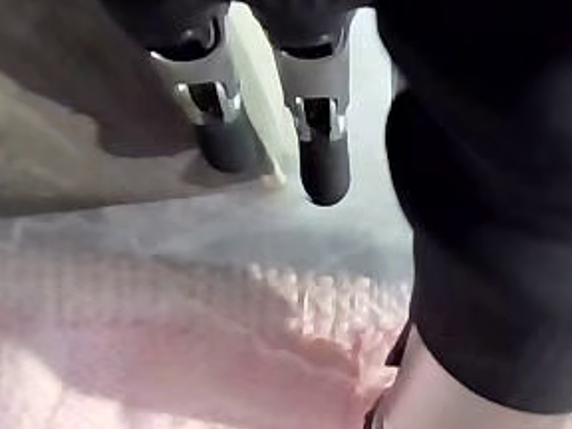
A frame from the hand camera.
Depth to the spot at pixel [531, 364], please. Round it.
approximately 0.07 m
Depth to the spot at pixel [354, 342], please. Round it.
approximately 0.14 m
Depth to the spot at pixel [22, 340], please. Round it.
approximately 0.16 m
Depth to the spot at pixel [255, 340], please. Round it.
approximately 0.14 m
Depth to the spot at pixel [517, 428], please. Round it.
approximately 0.08 m
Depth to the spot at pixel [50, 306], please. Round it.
approximately 0.16 m
